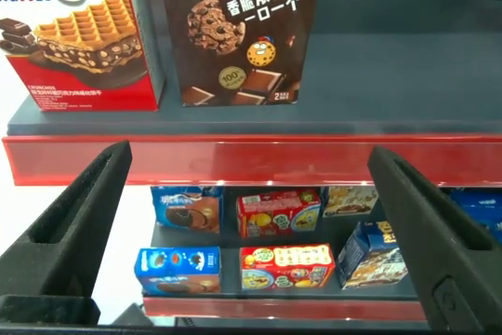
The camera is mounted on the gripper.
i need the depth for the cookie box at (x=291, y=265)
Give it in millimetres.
about 479 mm
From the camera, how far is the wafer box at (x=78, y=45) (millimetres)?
about 196 mm
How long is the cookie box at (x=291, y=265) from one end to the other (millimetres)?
about 146 mm
